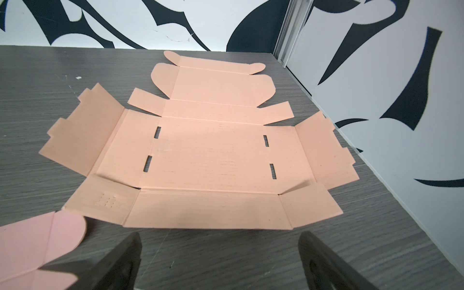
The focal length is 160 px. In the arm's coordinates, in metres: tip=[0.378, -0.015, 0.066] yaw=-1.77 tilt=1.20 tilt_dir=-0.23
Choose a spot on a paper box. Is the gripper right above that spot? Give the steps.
Paper box: at (195, 167)
Where the gripper would land: (214, 258)
Gap right in the image: about -0.023 m
Gap up in the image: about 0.081 m
Image right, in the arm's axes = (cos(yaw), sin(yaw)) = (cos(-1.77), sin(-1.77)) = (-0.198, -0.980)
Image up, in the arm's axes = (-sin(yaw), cos(yaw)) = (0.980, -0.198)
Move = gap right * image right + gap up * image up = -0.023 * (-0.198, -0.980) + 0.081 * (0.980, -0.198) = (0.084, 0.007) m
Target = tip + move = (0.378, -0.015) + (0.084, 0.007) = (0.462, -0.008) m
Length of the move = sqrt(0.084^2 + 0.007^2) = 0.084 m
Lined up (within 0.02 m)? 0.084 >= 0.02, so no
